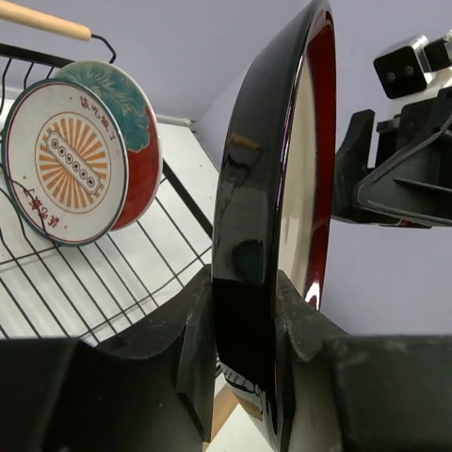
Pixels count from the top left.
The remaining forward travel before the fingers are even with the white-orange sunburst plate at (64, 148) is 0.281 m.
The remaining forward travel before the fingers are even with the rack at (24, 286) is 0.136 m.
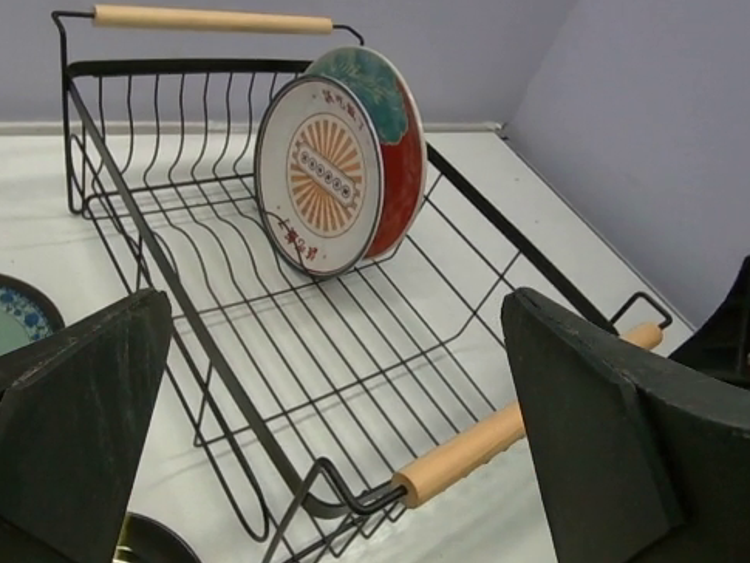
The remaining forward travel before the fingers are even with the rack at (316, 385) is 0.148 m.
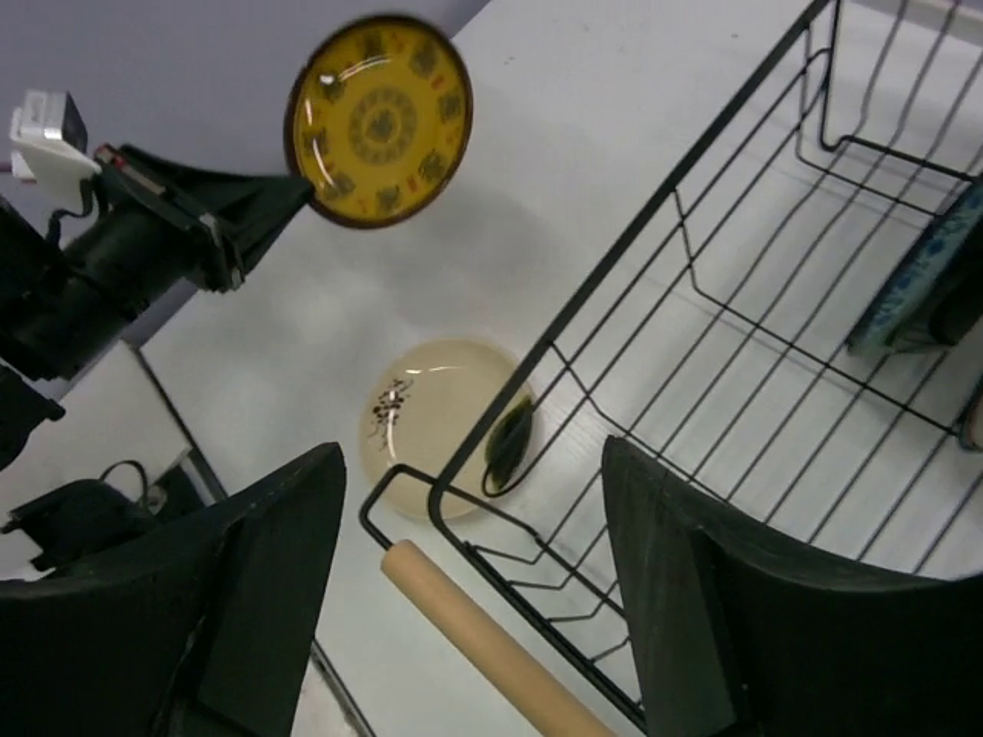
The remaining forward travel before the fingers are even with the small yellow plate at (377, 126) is 0.331 m.
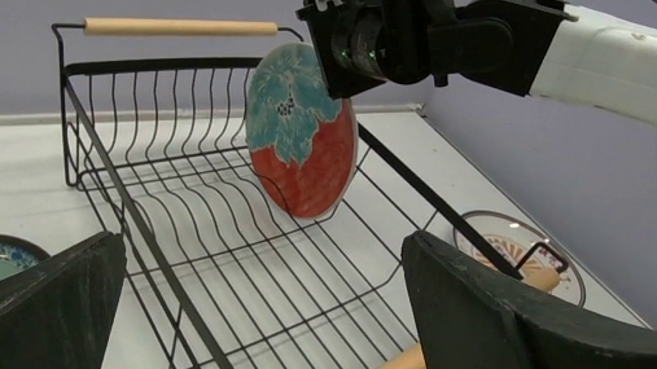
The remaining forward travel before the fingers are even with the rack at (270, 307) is 0.162 m.
